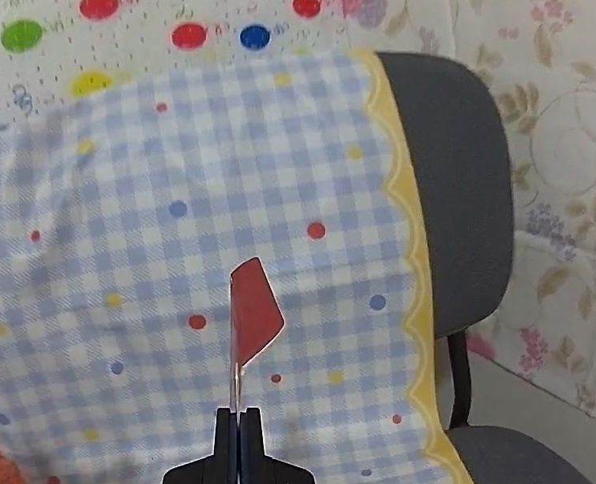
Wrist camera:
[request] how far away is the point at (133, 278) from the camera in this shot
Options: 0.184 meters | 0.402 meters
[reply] 0.402 meters
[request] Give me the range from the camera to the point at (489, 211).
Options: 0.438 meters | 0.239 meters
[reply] 0.438 meters
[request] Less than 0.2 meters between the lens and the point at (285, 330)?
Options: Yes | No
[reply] No
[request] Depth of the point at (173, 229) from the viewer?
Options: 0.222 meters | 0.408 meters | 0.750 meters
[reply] 0.408 meters
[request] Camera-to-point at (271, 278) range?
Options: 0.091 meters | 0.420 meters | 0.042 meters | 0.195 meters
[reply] 0.420 meters
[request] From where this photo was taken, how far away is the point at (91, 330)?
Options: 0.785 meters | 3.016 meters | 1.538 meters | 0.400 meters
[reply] 0.400 meters
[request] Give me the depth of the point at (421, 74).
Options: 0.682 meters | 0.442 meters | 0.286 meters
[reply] 0.442 meters
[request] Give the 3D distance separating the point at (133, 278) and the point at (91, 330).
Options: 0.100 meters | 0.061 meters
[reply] 0.061 meters
